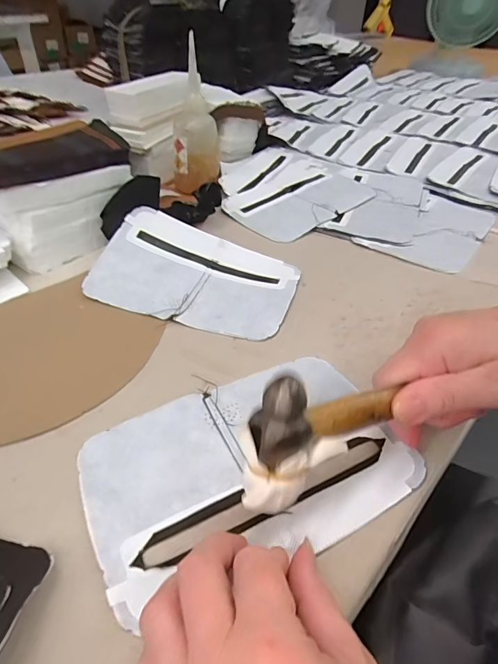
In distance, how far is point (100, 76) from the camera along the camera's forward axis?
1.027m

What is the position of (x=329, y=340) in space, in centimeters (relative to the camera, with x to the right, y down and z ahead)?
(6.9, 0.7, 35.7)

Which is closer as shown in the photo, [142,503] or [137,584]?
[137,584]

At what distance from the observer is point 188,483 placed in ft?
0.829

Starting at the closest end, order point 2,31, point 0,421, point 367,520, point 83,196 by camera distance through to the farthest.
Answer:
1. point 367,520
2. point 0,421
3. point 83,196
4. point 2,31

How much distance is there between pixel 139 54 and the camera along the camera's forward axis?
2.489ft

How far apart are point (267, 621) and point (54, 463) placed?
0.175 meters

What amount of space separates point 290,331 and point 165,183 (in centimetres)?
35.3

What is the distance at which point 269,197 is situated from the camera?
1.857ft

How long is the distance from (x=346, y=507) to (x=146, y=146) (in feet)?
1.642

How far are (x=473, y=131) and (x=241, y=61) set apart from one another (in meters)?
0.499

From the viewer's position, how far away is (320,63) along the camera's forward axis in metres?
0.993

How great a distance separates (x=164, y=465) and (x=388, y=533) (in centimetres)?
13.8

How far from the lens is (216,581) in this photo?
0.558 ft

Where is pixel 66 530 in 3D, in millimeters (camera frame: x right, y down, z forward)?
(-102, 110, 231)

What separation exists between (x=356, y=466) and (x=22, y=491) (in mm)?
205

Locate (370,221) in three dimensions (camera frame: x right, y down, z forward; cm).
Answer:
(15.1, -13.7, 51.2)

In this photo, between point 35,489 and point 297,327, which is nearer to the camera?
point 35,489

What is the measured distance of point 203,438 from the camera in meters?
0.276

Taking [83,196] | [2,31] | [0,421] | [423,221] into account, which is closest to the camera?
[0,421]

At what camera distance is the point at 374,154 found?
2.260 feet

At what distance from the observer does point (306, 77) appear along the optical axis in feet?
3.292

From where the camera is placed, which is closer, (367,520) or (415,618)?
(367,520)
